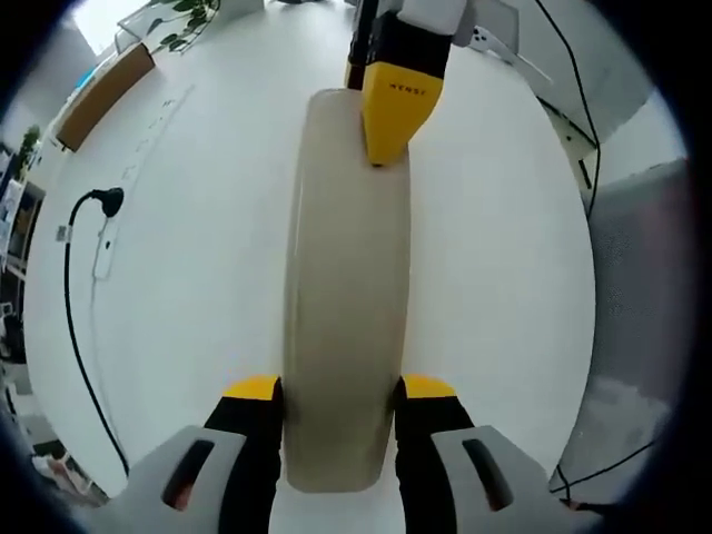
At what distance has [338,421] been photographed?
9.0 cm

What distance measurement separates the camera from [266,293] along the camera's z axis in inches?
6.23

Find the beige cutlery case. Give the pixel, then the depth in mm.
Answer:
[345, 323], 93 mm

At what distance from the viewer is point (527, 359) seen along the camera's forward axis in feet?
0.506

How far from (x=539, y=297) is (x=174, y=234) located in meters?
0.337

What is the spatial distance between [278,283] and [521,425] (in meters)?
0.258

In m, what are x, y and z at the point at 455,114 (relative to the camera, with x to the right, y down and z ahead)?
(0.121, -0.176, 0.203)

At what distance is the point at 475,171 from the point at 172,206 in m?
0.288

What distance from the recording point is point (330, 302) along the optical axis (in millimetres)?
93

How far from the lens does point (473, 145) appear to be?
7.63 inches

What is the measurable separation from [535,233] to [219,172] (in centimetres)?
30.7

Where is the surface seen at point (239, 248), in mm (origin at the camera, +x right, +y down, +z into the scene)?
(-82, -16, 164)

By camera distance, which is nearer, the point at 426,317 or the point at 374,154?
the point at 374,154

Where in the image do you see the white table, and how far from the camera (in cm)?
[189, 334], 14.9 cm

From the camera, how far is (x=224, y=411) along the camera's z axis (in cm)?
6.9

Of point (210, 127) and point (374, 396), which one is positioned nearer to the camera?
point (374, 396)

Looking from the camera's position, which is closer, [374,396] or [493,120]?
[374,396]

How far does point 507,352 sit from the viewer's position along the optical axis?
0.155 m

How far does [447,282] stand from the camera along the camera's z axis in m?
0.164
